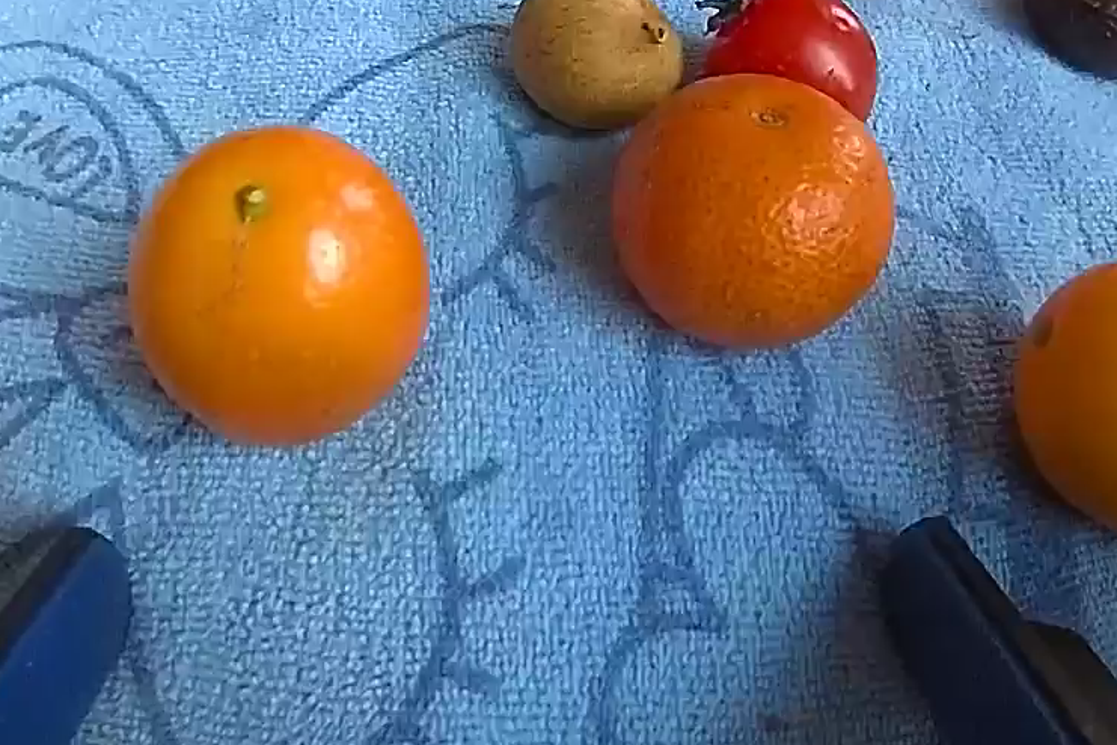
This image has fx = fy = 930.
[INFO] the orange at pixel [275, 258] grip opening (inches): 1.4
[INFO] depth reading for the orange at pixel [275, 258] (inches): 3.7
